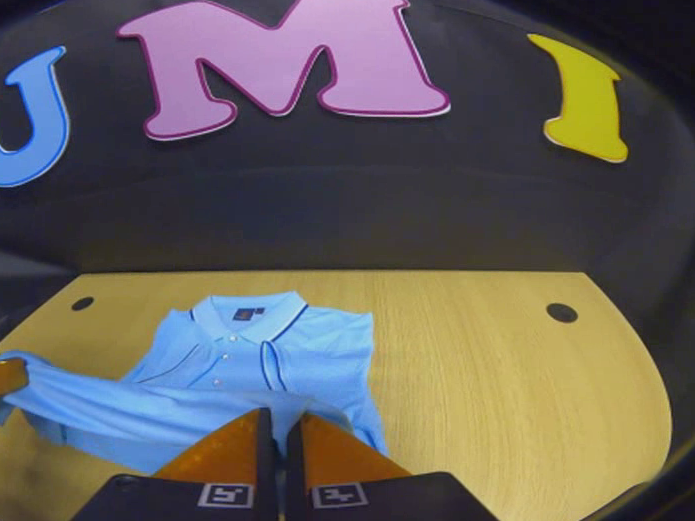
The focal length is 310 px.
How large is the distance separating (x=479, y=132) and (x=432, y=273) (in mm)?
312

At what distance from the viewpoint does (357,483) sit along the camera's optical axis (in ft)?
0.210

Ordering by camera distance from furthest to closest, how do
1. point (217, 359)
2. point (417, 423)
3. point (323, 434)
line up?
point (217, 359), point (417, 423), point (323, 434)

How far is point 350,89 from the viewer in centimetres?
31.4

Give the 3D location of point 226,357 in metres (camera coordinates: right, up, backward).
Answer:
(-0.155, -0.143, -0.355)

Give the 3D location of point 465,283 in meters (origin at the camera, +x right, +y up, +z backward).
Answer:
(0.223, -0.039, -0.528)

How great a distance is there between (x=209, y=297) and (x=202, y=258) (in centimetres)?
10.9

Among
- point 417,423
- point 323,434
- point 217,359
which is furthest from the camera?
point 217,359

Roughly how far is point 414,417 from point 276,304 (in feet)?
0.927

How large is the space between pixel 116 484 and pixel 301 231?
47.1 centimetres

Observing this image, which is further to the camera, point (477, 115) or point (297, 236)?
point (297, 236)

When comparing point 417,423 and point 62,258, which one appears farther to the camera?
point 62,258

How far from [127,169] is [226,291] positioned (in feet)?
1.017

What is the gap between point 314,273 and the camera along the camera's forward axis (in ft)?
1.834

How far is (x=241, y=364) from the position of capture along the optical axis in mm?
345

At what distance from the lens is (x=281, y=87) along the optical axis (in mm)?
306

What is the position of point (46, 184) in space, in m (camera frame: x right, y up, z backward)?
(-0.565, 0.217, -0.342)

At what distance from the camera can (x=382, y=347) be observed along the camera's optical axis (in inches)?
15.26

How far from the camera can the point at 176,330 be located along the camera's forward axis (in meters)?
0.396

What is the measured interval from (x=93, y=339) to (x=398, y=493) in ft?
1.823

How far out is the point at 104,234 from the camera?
0.466m

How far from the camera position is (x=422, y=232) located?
49.2 centimetres
